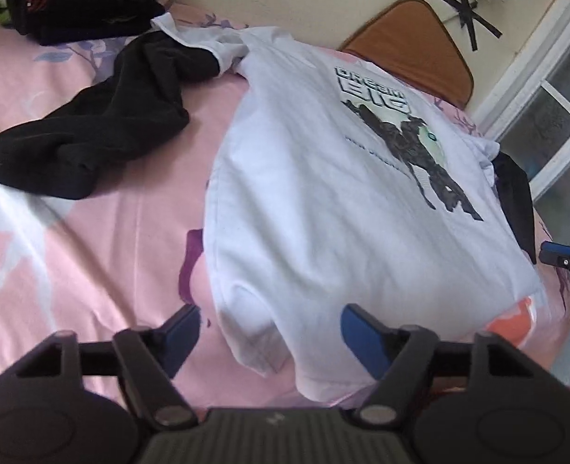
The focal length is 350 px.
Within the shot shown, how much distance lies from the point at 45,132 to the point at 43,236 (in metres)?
0.065

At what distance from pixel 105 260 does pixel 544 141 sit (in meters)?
0.958

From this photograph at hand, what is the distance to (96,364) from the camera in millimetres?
81

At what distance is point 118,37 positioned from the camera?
13.18 inches

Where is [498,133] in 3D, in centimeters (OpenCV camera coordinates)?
(59.7, -27.2, 81.3)

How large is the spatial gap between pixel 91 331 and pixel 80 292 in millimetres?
23

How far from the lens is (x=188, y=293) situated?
191mm

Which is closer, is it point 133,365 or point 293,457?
point 293,457

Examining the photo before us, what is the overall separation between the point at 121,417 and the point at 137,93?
0.862 ft

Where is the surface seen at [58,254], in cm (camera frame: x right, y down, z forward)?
(-12.6, 1.3, 16.5)

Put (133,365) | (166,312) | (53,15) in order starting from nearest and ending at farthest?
(133,365) → (166,312) → (53,15)

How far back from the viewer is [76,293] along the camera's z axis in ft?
0.522

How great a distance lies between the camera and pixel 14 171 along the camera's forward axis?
6.27 inches

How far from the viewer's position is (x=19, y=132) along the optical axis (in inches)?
6.48

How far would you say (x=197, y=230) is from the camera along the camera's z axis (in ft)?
0.723

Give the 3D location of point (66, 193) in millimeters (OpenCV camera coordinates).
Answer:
(-136, -24, 185)

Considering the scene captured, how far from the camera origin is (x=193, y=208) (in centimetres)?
22.9

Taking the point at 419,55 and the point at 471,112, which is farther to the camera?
the point at 471,112

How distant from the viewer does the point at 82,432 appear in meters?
0.048

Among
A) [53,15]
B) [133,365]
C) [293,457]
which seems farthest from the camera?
[53,15]

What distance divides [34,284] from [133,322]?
60 mm

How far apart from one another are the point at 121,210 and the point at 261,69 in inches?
9.16

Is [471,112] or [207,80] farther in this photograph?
[471,112]
